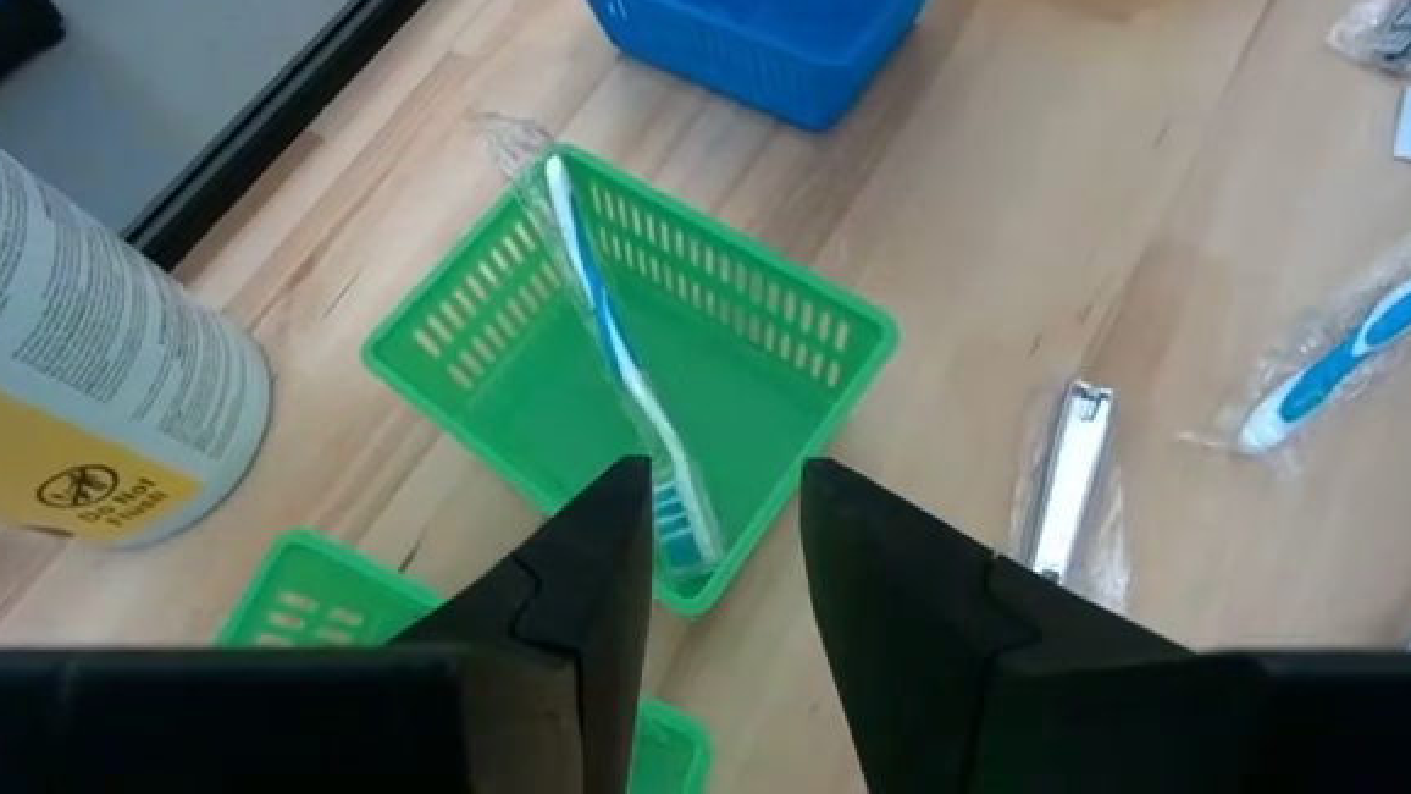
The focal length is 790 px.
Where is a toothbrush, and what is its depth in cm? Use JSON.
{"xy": [682, 516], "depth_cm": 27.0}
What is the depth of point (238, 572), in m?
0.309
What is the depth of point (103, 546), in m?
0.310
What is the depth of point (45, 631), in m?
0.310
